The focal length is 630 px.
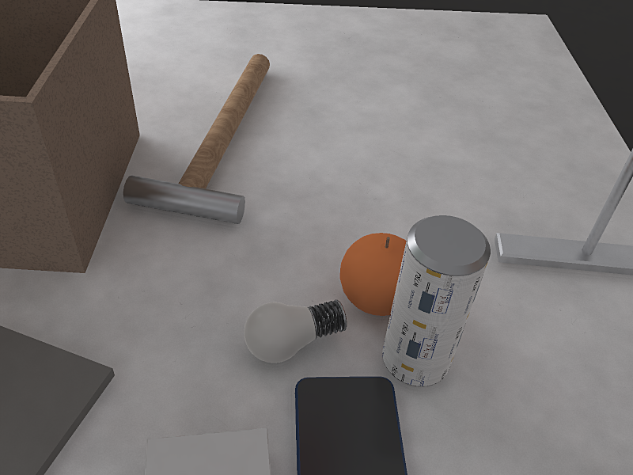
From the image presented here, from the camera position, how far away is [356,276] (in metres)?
0.486

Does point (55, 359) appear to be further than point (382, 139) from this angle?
No

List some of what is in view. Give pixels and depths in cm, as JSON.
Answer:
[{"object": "hammer", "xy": [205, 161], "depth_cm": 61.3}, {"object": "bulb", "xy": [290, 328], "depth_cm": 45.8}, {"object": "can", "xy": [434, 298], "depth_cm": 39.9}]

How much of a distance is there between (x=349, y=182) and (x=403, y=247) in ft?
0.541

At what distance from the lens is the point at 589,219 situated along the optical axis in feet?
2.033

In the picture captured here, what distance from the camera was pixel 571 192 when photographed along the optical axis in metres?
0.648

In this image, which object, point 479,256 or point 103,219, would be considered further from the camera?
point 103,219

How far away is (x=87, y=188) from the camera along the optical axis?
20.85 inches

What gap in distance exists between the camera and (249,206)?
60.8 cm

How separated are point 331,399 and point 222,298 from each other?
5.22 inches

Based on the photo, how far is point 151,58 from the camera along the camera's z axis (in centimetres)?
79.2

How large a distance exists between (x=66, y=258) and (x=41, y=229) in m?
0.035

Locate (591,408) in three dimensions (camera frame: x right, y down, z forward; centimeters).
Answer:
(20.6, 12.8, 46.9)

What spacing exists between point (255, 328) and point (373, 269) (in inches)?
3.93

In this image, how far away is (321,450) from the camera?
0.426 m

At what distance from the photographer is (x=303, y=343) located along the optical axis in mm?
469

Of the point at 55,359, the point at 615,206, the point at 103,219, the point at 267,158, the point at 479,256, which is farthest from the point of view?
the point at 267,158

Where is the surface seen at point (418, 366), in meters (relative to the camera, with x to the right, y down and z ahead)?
(0.073, 0.093, 0.453)
